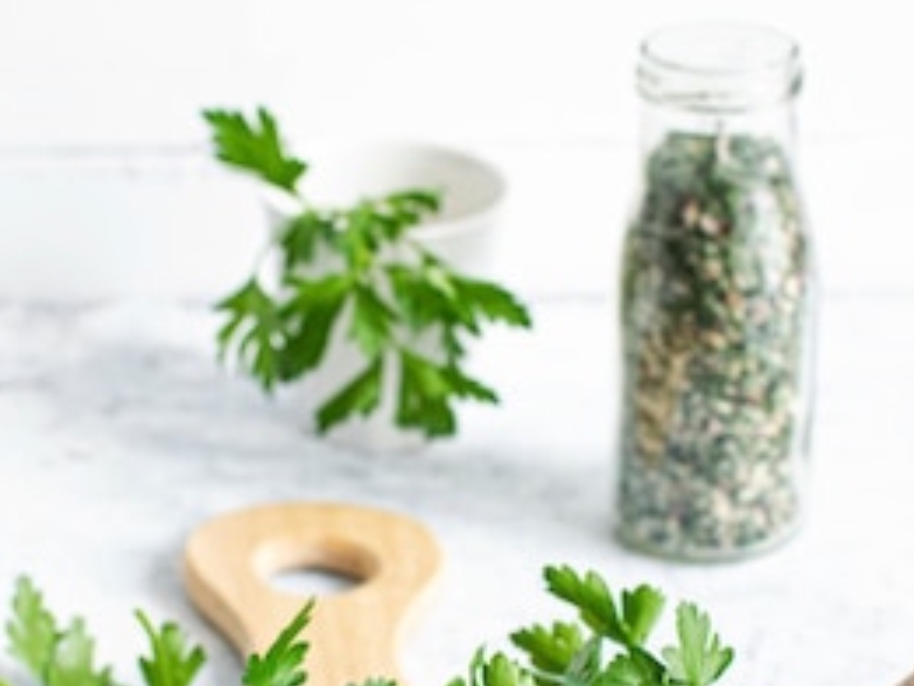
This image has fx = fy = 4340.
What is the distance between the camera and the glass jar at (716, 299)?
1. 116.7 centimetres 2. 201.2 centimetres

1

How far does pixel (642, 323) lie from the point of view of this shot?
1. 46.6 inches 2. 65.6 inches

1

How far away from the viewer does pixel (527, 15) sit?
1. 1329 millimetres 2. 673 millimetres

1

